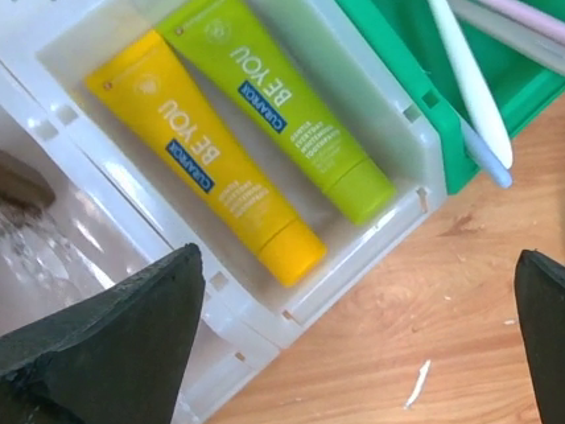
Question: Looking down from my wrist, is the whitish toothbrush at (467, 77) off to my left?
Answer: No

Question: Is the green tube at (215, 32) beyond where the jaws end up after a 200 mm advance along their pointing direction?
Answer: No

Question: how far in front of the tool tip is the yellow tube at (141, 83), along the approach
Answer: 145 mm

